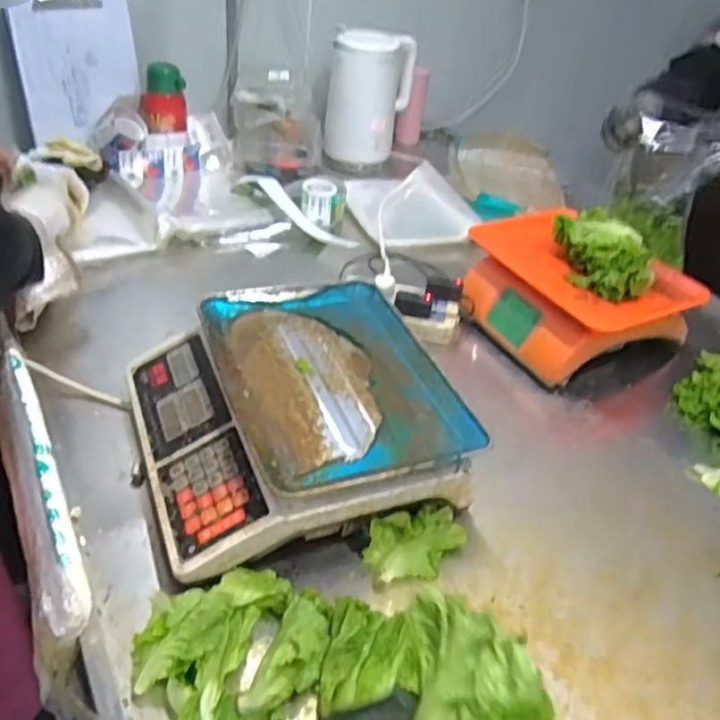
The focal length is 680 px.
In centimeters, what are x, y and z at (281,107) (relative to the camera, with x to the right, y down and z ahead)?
(-15.0, -48.3, 129.6)

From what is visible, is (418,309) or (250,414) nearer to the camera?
(250,414)

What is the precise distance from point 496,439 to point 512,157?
2.656 ft

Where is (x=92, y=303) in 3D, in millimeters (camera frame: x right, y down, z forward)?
(-387, -82, 978)

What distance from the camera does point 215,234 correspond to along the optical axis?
3.726ft

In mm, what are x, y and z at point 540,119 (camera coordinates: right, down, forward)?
(443, -590, 1656)

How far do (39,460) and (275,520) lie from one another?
0.243m

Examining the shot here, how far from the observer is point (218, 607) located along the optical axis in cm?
59.1

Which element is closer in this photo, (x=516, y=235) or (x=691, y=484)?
(x=691, y=484)

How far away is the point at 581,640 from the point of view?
2.092 ft

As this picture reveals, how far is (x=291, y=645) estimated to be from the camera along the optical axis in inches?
21.91

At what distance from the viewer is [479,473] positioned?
0.800m

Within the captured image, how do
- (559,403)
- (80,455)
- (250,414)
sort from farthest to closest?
(559,403)
(80,455)
(250,414)

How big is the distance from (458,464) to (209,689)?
0.960 feet

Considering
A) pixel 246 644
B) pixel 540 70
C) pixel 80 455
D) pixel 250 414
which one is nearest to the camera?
pixel 246 644

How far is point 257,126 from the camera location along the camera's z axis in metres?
1.288

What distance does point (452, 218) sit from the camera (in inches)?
53.01

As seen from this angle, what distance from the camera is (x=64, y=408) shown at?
0.791 meters

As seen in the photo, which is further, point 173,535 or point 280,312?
point 280,312

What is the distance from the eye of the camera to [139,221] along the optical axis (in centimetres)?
106.8

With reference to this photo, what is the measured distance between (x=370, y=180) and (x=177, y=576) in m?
0.983

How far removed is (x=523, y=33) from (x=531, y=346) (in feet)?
3.233

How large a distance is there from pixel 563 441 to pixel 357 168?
0.807m
